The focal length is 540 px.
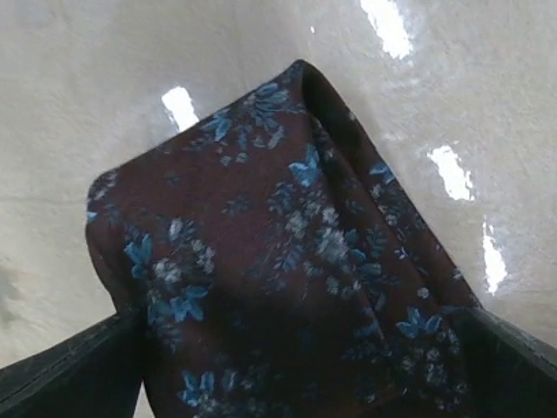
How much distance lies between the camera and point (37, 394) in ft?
0.290

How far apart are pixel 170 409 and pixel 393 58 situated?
4.79 inches

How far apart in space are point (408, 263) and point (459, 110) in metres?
0.051

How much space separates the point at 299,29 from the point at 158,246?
0.088 metres

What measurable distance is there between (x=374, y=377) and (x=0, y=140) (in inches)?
6.07

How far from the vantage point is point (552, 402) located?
0.089 meters

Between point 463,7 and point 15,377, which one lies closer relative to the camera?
point 15,377

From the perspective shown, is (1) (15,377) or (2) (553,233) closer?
(1) (15,377)

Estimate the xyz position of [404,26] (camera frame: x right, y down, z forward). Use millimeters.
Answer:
(39, -56, 170)

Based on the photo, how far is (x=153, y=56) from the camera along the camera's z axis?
184mm

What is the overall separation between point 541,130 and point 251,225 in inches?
3.97

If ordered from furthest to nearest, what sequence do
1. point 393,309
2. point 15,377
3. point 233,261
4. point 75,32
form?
point 75,32
point 393,309
point 233,261
point 15,377

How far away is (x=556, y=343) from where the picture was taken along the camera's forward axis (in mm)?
168

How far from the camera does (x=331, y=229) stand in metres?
0.119

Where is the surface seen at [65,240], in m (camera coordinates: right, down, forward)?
(-0.075, 0.011, 0.194)

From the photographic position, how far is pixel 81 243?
0.633 feet

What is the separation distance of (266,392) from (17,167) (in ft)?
0.420

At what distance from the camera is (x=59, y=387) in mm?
96

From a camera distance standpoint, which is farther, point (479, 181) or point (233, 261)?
point (479, 181)

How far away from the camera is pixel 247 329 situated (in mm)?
123

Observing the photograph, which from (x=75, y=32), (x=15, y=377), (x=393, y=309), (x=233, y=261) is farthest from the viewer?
(x=75, y=32)

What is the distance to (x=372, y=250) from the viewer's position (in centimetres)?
16.5

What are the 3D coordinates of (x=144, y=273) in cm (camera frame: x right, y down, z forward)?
(-3.2, 1.6, 13.1)
